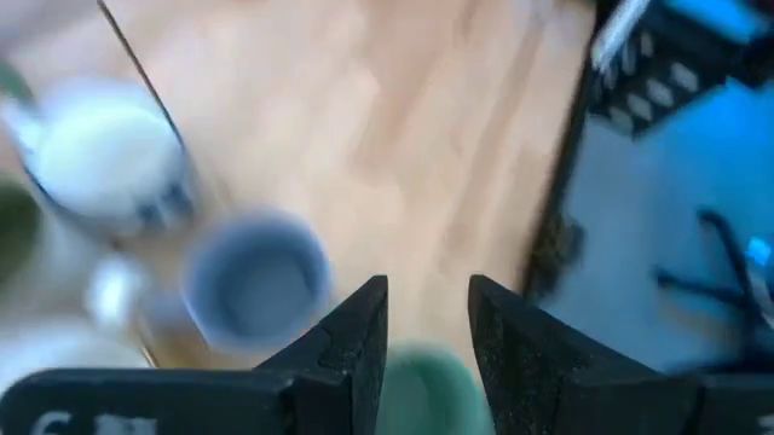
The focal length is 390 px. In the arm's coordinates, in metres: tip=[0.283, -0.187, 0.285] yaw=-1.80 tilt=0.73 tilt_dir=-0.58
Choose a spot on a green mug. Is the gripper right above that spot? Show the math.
Green mug: pixel (417, 387)
Going straight down, the gripper lands at: (311, 336)
Gap right in the image ≈ 0.092 m
Gap up in the image ≈ -0.045 m
Image right, in the arm's axes = (cos(yaw), sin(yaw)) = (cos(-1.80), sin(-1.80)) = (-0.227, -0.974)
Image up, in the arm's axes = (-sin(yaw), cos(yaw)) = (0.974, -0.227)
Move = gap right * image right + gap up * image up = 0.092 * (-0.227, -0.974) + (-0.045) * (0.974, -0.227) = (-0.065, -0.079) m
Goal = tip + move = (0.283, -0.187) + (-0.065, -0.079) = (0.218, -0.266) m
Length of the move = sqrt((-0.065)^2 + (-0.079)^2) = 0.102 m
Lined up (within 0.02 m)? 0.102 >= 0.02, so no
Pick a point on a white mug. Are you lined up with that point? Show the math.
White mug: pixel (103, 152)
Going straight down, the gripper lands at: (311, 336)
Gap right in the image ≈ -0.157 m
Gap up in the image ≈ 0.109 m
Image right, in the arm's axes = (cos(yaw), sin(yaw)) = (cos(-1.80), sin(-1.80)) = (-0.227, -0.974)
Image up, in the arm's axes = (-sin(yaw), cos(yaw)) = (0.974, -0.227)
Move = gap right * image right + gap up * image up = -0.157 * (-0.227, -0.974) + 0.109 * (0.974, -0.227) = (0.142, 0.128) m
Goal = tip + move = (0.283, -0.187) + (0.142, 0.128) = (0.425, -0.059) m
Length of the move = sqrt(0.142^2 + 0.128^2) = 0.191 m
Lined up (within 0.02 m)? 0.191 >= 0.02, so no
